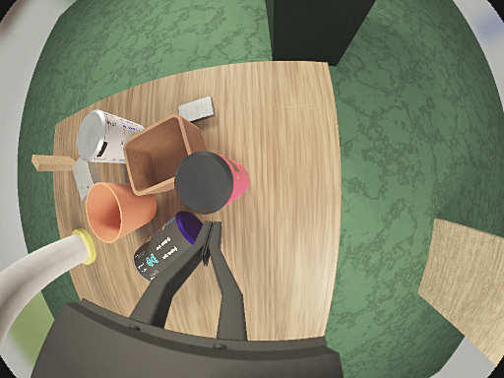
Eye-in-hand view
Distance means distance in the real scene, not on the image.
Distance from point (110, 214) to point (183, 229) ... 15.3 centimeters
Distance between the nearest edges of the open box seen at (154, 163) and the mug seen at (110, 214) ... 1.1 centimeters
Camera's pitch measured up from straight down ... 6°
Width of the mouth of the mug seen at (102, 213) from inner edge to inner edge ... 8.1 centimeters
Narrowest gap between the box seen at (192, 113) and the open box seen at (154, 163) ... 0.6 centimeters
